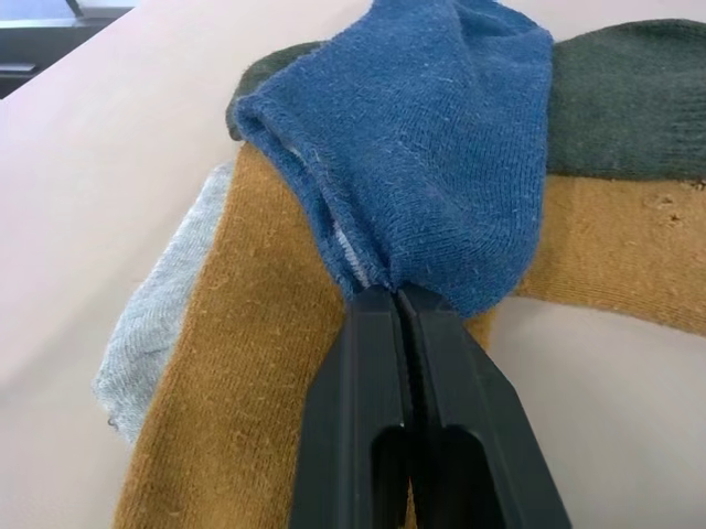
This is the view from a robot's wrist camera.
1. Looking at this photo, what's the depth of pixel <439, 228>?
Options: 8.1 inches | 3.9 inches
3.9 inches
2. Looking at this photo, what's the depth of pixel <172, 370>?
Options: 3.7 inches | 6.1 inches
3.7 inches
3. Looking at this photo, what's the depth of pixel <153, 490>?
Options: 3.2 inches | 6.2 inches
3.2 inches
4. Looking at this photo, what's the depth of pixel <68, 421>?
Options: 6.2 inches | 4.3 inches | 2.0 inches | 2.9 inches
4.3 inches
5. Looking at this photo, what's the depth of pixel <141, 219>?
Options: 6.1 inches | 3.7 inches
6.1 inches
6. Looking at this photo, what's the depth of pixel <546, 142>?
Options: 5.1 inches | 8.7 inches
5.1 inches
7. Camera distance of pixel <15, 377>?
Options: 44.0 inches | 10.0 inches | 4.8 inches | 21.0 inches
4.8 inches
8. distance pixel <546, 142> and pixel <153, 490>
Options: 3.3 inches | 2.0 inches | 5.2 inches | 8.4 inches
5.2 inches
